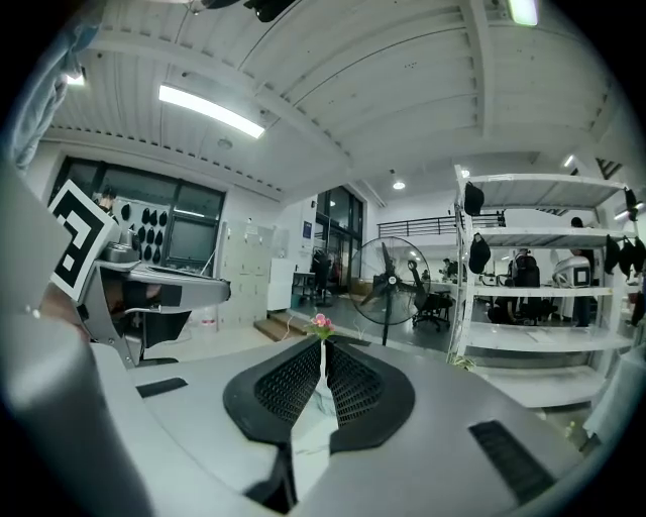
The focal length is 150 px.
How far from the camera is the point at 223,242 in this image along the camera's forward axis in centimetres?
217.0

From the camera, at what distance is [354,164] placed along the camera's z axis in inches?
85.11

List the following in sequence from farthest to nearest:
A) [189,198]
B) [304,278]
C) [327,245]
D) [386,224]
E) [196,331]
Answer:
[386,224] > [327,245] > [304,278] > [189,198] > [196,331]

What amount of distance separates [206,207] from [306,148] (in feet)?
7.272

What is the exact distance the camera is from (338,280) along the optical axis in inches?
200.84

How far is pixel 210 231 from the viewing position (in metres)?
2.570

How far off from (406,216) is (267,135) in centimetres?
679.0

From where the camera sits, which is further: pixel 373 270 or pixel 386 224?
pixel 386 224

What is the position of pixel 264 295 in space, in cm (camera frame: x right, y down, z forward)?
(-110.6, 63.1, 271.5)

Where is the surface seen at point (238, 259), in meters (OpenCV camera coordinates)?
(-1.422, -0.044, 2.349)

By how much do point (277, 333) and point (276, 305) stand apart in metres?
0.800

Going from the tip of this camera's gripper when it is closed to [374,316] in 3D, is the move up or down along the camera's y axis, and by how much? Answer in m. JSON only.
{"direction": "down", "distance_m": 0.437}

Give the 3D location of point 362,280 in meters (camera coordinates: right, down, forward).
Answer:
(0.350, 0.168, 1.347)

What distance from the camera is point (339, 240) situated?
18.817ft

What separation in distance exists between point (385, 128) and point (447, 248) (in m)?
5.932

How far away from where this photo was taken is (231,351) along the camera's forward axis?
5.275 feet

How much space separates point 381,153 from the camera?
188.0 cm

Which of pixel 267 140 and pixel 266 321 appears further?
pixel 266 321

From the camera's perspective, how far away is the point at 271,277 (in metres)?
2.810

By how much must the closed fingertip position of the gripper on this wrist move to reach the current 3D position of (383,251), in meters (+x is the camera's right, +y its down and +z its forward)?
(0.531, -0.139, 1.196)

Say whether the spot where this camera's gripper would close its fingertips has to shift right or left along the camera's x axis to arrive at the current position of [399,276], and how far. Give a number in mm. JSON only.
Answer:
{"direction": "right", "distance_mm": 679}

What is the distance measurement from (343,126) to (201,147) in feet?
7.349

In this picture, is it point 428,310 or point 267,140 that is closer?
point 267,140

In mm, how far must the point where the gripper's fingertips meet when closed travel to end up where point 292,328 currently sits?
2472

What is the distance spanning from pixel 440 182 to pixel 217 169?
761.2cm

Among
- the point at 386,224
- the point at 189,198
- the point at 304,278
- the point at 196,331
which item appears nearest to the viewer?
the point at 196,331

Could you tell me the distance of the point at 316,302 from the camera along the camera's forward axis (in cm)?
374.6
